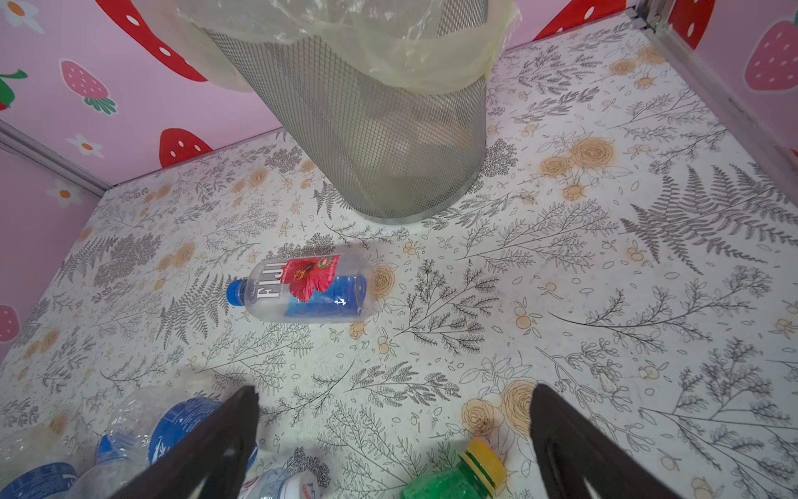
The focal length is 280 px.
Q1. State the distance between the gripper fingertips and the Fiji bottle at column 314, row 288.
A1. 7.8 in

Q2. What is the depth gap between the gripper fingertips and the green bottle at column 475, row 479, along the approach direction only?
A2. 1.9 in

Q3. The green bottle at column 475, row 479 is the target. How far do I shift sideways and vertically to align?
A3. right: 2.3 in, then down: 5.7 in

